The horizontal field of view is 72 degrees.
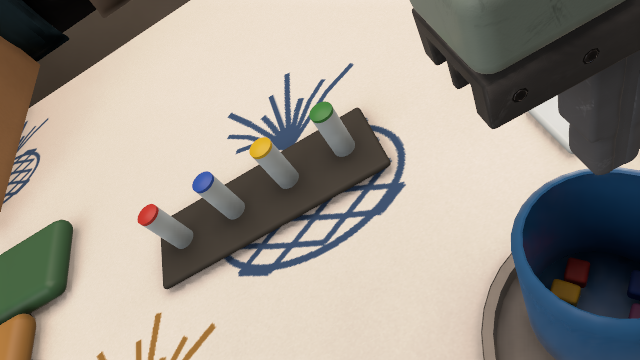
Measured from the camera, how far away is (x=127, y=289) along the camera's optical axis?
0.59 meters

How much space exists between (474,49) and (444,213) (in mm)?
360

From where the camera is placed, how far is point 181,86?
0.83 metres

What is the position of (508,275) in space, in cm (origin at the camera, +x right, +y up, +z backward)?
(15.7, -8.0, -36.9)

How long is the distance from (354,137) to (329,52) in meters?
0.20

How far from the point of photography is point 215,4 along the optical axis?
95.5 cm

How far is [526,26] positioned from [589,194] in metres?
0.24

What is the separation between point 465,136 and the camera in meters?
0.49

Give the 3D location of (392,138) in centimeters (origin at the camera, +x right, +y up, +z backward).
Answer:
(8.8, 5.0, -53.5)

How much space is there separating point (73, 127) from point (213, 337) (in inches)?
25.99

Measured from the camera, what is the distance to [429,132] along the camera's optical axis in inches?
20.31

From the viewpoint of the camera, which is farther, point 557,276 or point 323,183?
point 323,183

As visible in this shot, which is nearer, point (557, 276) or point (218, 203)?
point (557, 276)

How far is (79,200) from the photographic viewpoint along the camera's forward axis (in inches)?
30.18

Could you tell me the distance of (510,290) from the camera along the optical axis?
1.248 feet

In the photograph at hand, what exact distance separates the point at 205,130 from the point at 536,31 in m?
0.66

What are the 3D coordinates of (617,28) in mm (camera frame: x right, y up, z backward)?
(78, 40, -116)

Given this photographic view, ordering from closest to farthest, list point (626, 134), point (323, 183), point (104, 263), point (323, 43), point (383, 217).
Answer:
point (626, 134) < point (383, 217) < point (323, 183) < point (104, 263) < point (323, 43)

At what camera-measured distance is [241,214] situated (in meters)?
0.56

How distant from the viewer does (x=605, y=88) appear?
0.15 meters

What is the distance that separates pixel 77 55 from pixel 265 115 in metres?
1.30

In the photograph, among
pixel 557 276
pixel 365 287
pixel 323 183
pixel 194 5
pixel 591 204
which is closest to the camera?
pixel 591 204

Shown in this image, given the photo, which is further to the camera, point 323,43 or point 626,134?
point 323,43
